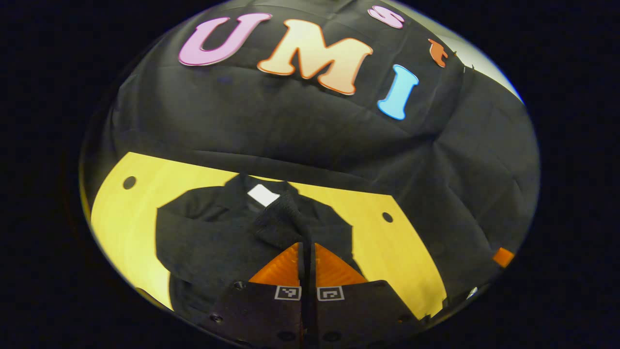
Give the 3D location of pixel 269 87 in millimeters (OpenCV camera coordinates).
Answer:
(-132, -325, 410)

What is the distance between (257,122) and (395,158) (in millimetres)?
686

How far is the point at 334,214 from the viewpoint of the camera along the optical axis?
38.0cm

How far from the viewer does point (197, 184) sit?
0.305 meters

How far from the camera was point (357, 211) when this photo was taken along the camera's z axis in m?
0.418

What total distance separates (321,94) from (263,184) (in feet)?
1.281

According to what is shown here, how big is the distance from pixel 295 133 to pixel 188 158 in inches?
18.04

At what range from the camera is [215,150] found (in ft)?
1.632

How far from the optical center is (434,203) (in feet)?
1.916

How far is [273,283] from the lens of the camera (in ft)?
0.222

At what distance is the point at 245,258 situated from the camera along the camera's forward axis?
0.656 ft

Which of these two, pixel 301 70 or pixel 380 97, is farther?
pixel 380 97

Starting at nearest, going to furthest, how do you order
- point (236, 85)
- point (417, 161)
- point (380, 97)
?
1. point (236, 85)
2. point (380, 97)
3. point (417, 161)

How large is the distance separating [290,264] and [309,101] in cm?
52.7

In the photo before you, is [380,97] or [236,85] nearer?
[236,85]

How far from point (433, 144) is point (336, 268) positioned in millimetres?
985

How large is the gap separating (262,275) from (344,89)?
0.595 meters

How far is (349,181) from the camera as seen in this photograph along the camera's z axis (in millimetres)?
748

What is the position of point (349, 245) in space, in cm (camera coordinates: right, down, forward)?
(8.8, 17.5, 30.2)

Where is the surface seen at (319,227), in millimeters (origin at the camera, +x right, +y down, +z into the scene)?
(22, 130, 329)

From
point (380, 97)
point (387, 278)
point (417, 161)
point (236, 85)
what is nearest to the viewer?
point (387, 278)

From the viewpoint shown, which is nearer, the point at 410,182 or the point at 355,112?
the point at 355,112

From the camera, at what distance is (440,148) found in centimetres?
63.9
